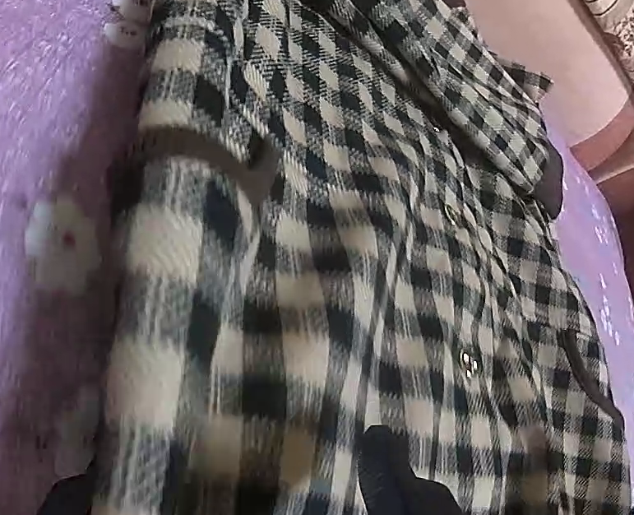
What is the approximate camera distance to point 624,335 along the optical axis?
60.6cm

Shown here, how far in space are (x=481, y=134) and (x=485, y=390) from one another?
0.189 meters

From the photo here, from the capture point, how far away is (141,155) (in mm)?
117

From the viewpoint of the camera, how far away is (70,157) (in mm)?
135

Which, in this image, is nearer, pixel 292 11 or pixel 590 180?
pixel 292 11

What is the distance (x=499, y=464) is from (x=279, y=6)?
238 mm

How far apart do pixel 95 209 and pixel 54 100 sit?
0.040 meters

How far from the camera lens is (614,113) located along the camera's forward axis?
0.724 meters

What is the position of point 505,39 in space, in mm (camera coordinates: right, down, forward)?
(269, -307, 631)

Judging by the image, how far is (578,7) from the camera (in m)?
0.594

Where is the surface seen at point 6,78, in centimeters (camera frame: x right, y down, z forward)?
(-9.2, -5.7, 12.7)

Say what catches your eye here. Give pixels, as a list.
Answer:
- large black-and-cream checked coat [340, 217]

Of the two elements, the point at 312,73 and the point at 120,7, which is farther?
the point at 312,73

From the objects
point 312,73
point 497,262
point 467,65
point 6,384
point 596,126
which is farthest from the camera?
point 596,126

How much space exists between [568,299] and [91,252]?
0.302m

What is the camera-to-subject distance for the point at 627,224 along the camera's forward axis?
0.891m

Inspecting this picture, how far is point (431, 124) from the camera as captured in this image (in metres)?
0.317

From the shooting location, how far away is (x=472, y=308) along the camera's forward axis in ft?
0.808
